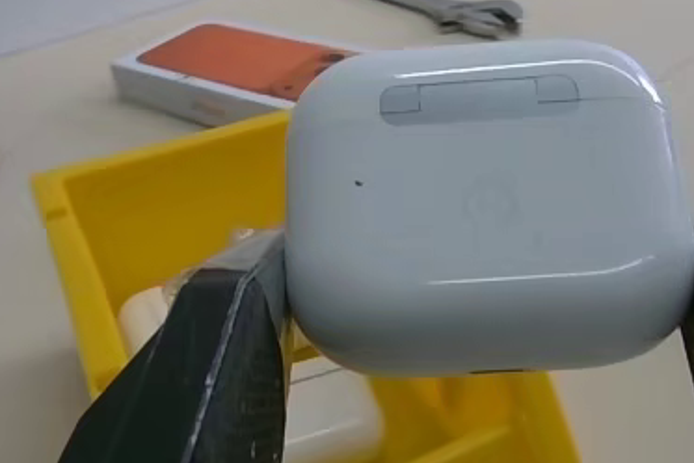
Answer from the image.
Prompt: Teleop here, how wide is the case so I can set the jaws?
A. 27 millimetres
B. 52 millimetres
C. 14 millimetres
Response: B

